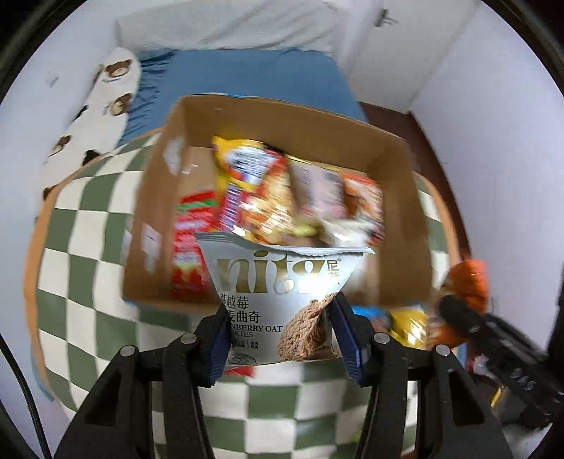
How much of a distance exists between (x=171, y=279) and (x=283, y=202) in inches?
7.37

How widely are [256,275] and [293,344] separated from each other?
39 mm

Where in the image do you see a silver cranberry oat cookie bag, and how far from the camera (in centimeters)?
[279, 293], 9.8 centimeters

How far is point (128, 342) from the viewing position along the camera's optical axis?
231 mm

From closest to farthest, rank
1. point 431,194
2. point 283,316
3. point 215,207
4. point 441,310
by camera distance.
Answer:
1. point 283,316
2. point 441,310
3. point 215,207
4. point 431,194

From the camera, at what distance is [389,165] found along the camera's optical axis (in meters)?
0.32

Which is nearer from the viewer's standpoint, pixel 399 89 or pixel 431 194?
pixel 431 194

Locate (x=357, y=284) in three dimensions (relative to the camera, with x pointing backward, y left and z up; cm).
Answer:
(-32.2, -11.5, -7.0)

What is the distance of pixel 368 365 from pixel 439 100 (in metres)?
2.47

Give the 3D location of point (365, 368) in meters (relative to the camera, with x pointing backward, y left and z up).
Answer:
(-0.067, -0.030, -0.048)

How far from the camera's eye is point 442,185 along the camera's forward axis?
1.66 m

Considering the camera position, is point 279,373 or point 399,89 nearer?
point 279,373

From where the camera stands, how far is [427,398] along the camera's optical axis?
0.05 meters

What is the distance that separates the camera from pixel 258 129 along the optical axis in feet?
0.94

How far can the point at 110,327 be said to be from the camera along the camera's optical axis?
0.23 meters

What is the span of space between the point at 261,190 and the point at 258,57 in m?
1.30

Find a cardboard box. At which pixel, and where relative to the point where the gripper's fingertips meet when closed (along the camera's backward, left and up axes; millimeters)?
[307,117], offset (-131, -32, 203)

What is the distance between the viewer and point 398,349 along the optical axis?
6.7cm

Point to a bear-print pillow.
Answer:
(106,102)

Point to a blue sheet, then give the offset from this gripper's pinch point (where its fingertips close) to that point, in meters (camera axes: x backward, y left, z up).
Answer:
[247,74], offset (-0.793, 0.204, 0.945)

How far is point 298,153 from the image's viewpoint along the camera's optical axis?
0.34 m
